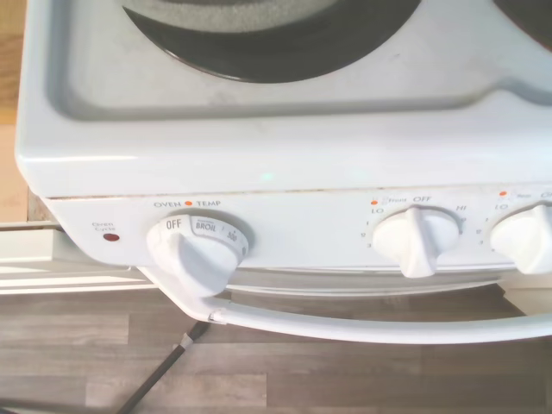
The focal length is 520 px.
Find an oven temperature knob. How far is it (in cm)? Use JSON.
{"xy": [196, 252], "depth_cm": 30.4}
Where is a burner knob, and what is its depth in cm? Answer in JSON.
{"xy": [417, 241], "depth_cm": 28.9}
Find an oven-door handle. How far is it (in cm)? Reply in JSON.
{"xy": [388, 325], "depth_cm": 39.8}
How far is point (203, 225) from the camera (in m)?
0.297
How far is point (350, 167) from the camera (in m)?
0.271
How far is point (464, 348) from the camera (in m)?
1.129
